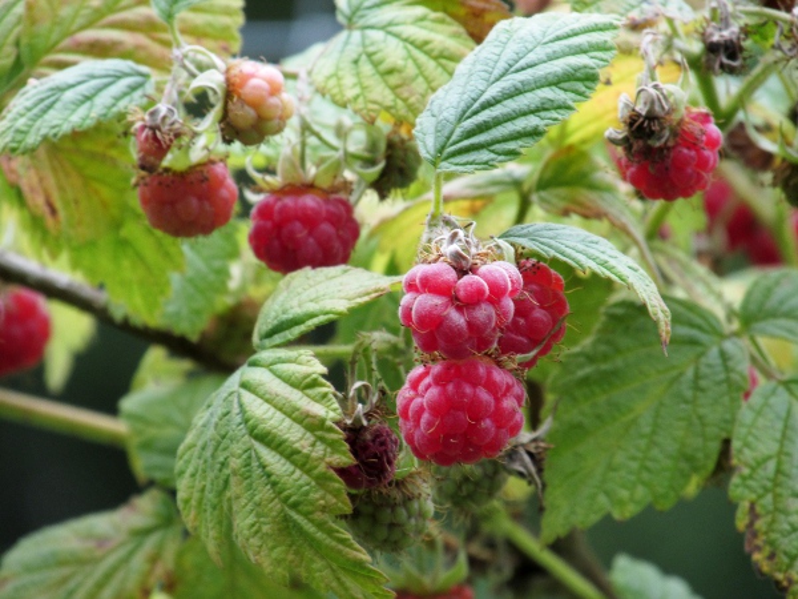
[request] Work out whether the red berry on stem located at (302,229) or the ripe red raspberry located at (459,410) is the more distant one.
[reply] red berry on stem
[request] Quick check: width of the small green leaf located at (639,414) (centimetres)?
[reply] 2.9
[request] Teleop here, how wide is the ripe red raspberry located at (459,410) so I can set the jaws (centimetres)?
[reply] 1.7
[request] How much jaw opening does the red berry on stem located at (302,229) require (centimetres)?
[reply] 1.7
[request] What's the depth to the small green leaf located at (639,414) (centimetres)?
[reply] 25.8
